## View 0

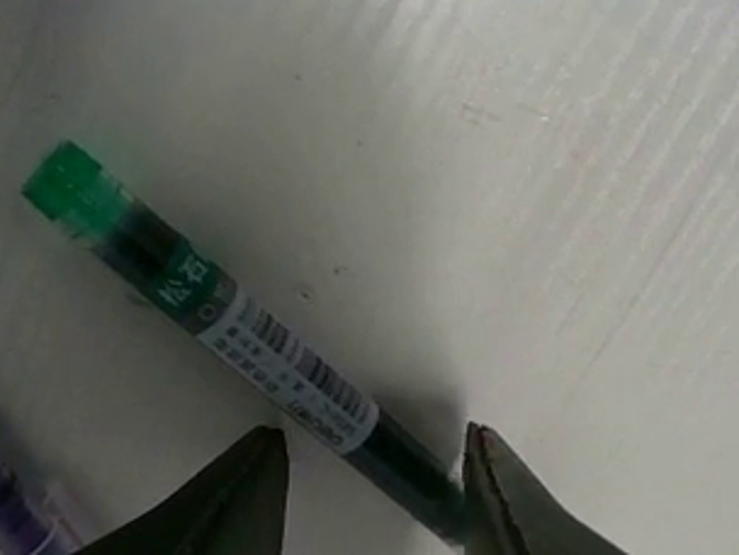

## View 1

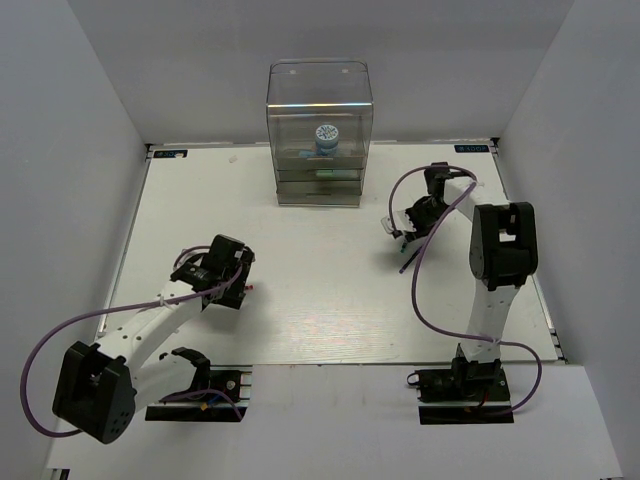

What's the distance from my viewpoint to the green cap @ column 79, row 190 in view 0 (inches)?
Approx. 4.8 inches.
